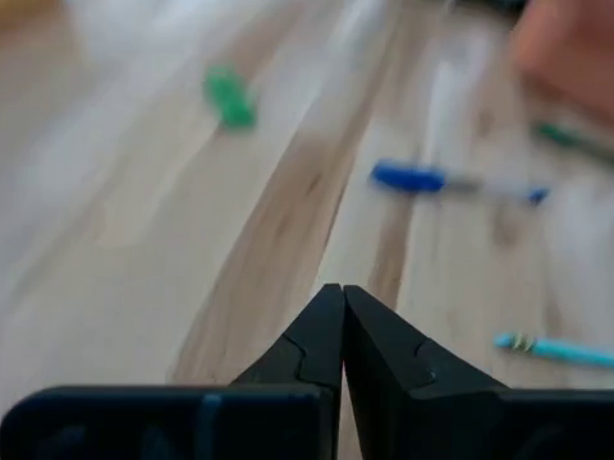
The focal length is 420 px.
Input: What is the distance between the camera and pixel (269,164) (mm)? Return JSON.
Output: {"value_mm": 245}
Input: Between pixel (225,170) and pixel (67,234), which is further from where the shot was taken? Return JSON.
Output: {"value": "pixel (225,170)"}
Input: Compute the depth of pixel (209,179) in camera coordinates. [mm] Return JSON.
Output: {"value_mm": 226}
